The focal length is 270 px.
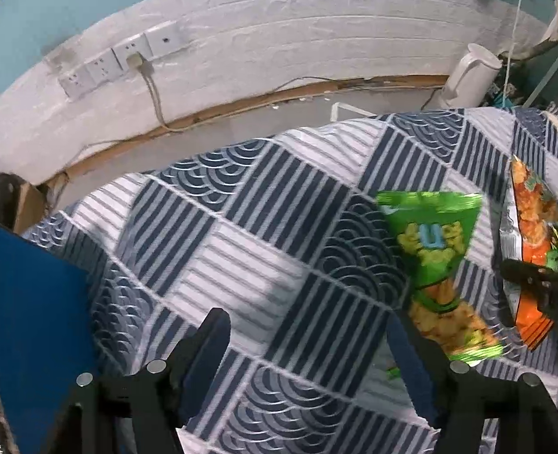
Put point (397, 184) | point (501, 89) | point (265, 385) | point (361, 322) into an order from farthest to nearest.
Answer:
point (501, 89) > point (397, 184) > point (361, 322) > point (265, 385)

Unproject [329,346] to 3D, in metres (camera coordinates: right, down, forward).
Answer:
(0.034, 0.082, 0.170)

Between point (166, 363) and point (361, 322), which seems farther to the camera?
point (361, 322)

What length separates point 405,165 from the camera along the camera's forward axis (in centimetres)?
21.4

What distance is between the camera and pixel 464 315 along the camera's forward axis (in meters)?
0.129

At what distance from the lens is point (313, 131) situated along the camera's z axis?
0.213 m

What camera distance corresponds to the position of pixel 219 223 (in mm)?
196

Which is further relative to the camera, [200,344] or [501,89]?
[501,89]

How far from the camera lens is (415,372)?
72mm

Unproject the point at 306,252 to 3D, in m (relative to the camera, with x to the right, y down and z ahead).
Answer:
(0.020, 0.018, 0.194)

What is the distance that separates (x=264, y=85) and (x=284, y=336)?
70.6 cm

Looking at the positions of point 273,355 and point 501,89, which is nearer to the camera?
point 273,355

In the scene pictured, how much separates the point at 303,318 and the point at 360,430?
9.5 cm

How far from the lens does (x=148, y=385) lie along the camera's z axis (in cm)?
6.3

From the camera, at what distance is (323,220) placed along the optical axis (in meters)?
0.201

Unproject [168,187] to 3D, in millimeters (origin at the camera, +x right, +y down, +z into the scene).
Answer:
(-87, -31, 201)

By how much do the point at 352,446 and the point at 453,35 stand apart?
100.1cm

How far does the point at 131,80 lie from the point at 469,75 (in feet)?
3.018

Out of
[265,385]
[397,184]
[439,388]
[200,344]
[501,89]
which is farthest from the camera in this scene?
[501,89]

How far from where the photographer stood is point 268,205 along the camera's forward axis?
0.199 m

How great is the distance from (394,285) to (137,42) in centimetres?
68.5

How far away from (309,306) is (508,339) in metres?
0.189

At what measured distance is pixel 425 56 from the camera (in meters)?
0.649
